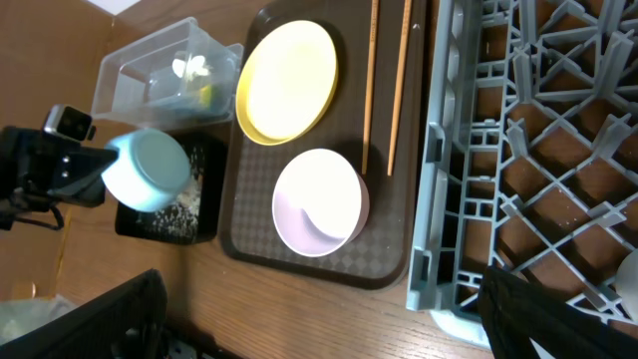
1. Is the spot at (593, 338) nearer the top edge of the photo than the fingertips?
No.
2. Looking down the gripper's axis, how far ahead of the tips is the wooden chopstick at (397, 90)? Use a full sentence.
For the fingertips to be even with the wooden chopstick at (397, 90), the arm must advance 30.5 cm.
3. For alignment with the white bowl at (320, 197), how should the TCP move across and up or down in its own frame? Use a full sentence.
Aligning the claw with the white bowl at (320, 197) in the end effector's frame takes 0.3 cm to the right and 11.6 cm down.
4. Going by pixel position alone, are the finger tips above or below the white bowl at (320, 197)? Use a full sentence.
The finger tips appear below the white bowl at (320, 197) in the camera image.
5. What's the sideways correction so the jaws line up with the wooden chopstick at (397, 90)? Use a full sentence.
Measured sideways from the fingers, the position of the wooden chopstick at (397, 90) is 9.0 cm to the right.
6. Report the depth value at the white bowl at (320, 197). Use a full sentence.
The white bowl at (320, 197) has a depth from the camera of 39.8 cm.
